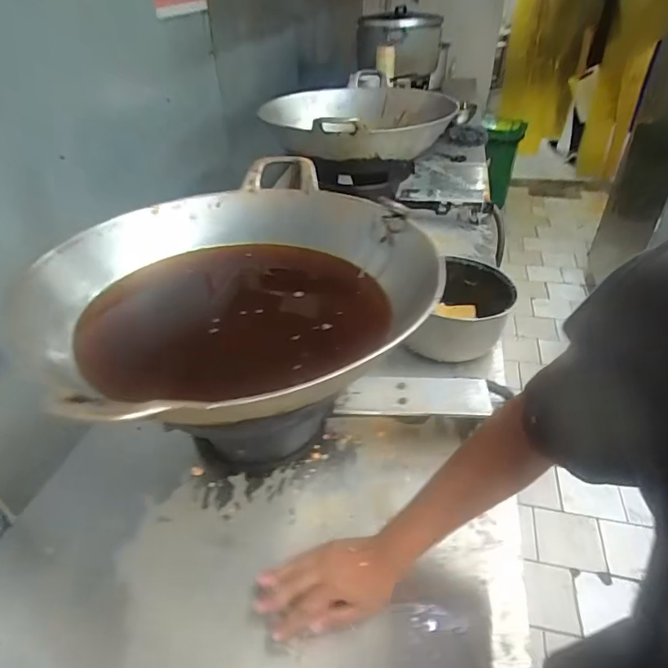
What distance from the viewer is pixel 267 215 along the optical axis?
0.840 meters

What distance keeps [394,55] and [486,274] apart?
170.9 centimetres

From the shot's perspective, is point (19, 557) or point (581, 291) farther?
point (581, 291)

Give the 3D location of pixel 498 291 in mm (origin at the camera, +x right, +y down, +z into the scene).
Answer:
(342, -87, 1011)

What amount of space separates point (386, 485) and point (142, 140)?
1.408 meters

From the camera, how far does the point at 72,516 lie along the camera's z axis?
0.649m

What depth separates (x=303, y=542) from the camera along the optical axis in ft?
2.066

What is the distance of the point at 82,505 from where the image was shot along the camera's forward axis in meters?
0.663

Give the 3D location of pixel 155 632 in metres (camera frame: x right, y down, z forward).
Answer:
(-0.211, 0.352, 0.543)

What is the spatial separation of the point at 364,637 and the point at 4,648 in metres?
0.415

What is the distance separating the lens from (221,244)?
0.849 m

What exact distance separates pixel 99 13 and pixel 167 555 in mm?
1221

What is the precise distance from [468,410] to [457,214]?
0.848m

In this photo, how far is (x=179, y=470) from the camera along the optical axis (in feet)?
2.354

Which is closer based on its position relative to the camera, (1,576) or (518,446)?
(518,446)

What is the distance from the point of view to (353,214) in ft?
2.626

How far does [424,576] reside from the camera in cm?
55.9

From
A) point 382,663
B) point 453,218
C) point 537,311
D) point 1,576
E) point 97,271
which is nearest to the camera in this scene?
point 382,663

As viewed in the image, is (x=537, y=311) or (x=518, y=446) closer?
(x=518, y=446)

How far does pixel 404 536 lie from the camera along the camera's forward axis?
55.6cm

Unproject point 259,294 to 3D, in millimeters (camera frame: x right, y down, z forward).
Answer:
(-106, -56, 684)

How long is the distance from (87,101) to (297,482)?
132.5cm

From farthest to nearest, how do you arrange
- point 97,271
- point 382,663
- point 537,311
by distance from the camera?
1. point 537,311
2. point 97,271
3. point 382,663
